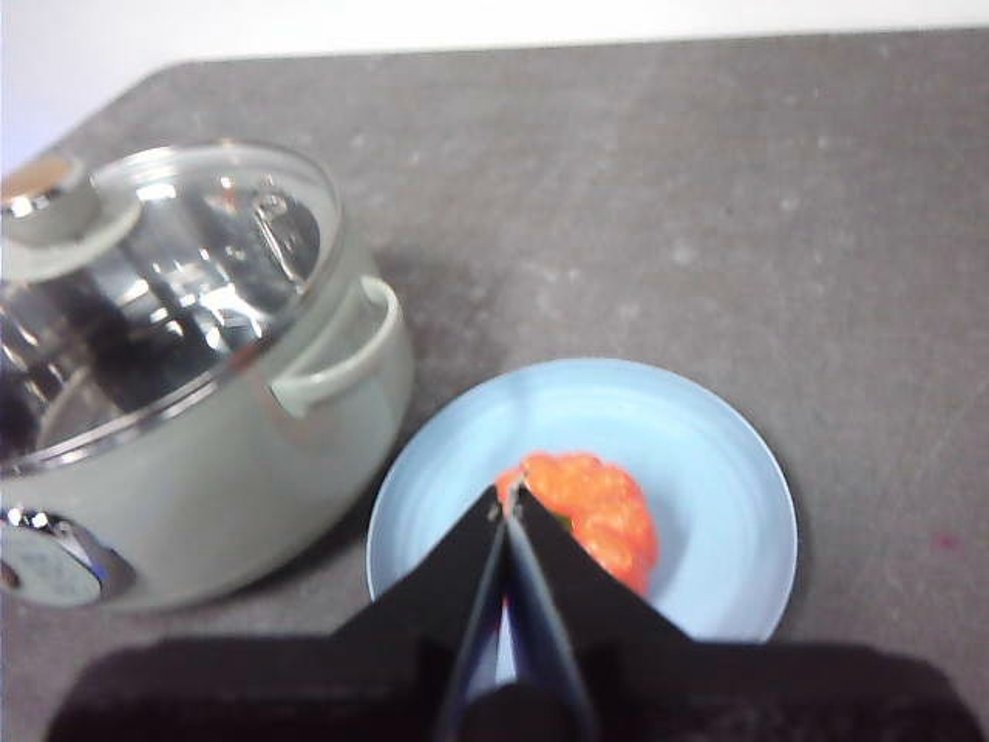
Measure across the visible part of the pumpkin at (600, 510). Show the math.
Actual size ≈ 7.1 cm
Edges: (524, 457), (658, 551)
Size in pixels = √((658 − 524)² + (551 − 457)²) = 164 px
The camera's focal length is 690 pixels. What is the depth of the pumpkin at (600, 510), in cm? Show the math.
Distance from the camera = focal length × actual size / size in pixels = 690 × 7.1 / 164 = 29.9 cm
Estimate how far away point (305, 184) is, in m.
0.374
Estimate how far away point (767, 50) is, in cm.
65.0
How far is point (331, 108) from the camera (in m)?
0.746
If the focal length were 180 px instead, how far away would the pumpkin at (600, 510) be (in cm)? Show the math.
Distance from the camera = focal length × actual size / size in pixels = 180 × 7.1 / 164 = 7.8 cm
